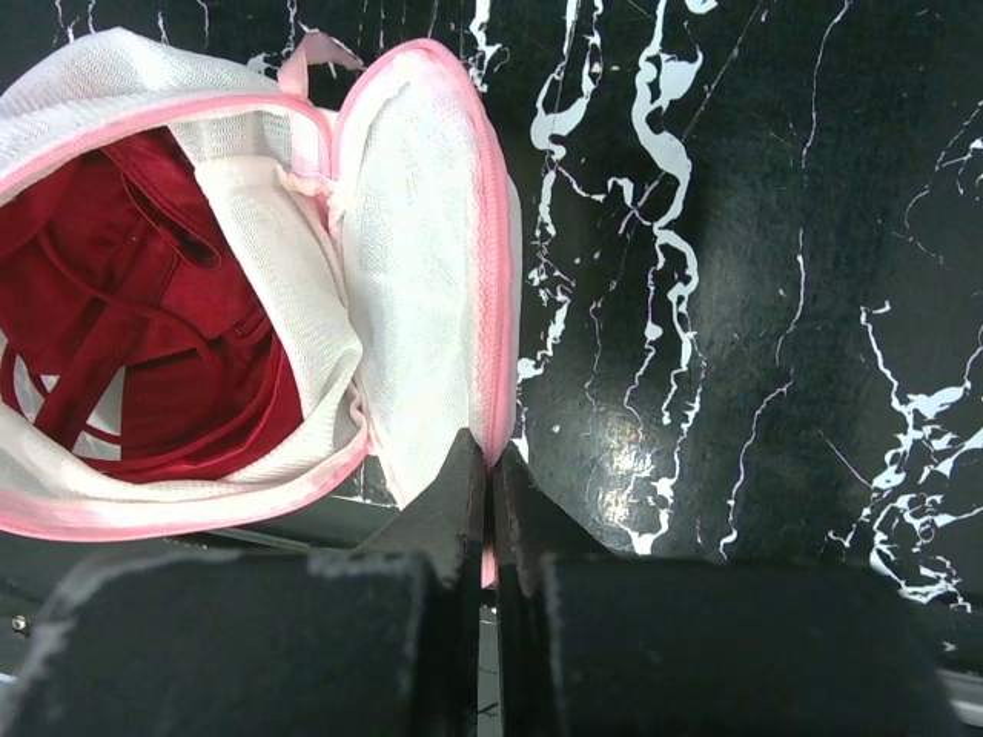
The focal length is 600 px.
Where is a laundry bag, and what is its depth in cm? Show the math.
Location: (261, 284)
Edge pixels: (260, 76), (260, 518)
Span in the image = 518 - 76 = 442 px
Real span ≈ 15.5 cm
Depth = focal length * real span / span in the image = 600 * 15.5 / 442 = 21.0 cm
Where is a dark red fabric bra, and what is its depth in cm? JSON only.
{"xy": [120, 275], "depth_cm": 24.4}
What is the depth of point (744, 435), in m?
0.253
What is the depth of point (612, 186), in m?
0.241
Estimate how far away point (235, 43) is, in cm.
26.0
